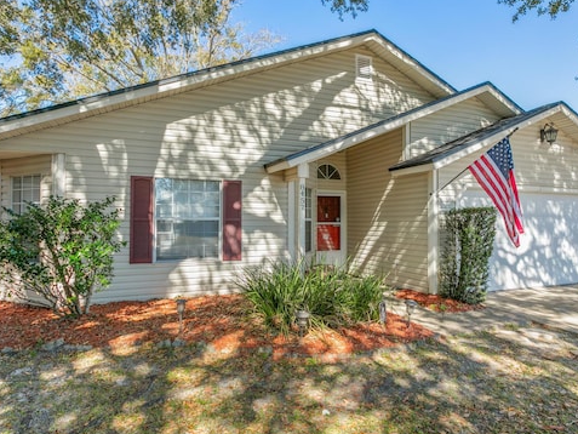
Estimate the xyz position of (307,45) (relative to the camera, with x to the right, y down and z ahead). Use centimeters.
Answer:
(42, -388, 790)

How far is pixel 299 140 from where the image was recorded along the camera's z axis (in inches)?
320

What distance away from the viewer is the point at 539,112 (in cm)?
755

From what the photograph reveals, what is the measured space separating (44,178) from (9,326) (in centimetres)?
262

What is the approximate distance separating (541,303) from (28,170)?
10171mm

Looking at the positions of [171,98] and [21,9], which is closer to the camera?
[171,98]

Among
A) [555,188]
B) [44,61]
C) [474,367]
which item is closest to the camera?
[474,367]

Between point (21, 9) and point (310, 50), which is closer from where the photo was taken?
point (310, 50)

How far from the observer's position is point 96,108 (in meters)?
6.31

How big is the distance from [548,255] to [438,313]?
4.40m

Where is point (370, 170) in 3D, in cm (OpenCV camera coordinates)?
(206, -119, 888)

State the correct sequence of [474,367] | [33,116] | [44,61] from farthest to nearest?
[44,61] → [33,116] → [474,367]

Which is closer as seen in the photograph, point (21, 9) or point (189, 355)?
point (189, 355)

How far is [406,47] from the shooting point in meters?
8.71

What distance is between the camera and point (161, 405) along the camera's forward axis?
333cm

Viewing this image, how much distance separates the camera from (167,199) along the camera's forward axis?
7.11m

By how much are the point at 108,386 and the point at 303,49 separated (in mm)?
7169

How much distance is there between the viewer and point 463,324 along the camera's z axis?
562 cm

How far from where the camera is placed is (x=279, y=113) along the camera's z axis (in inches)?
314

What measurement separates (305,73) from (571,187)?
7.17 metres

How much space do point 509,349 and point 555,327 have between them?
1.50 meters

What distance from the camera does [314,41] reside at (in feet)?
26.4

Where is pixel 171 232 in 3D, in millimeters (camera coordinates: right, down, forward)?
(-2297, 285, 7122)
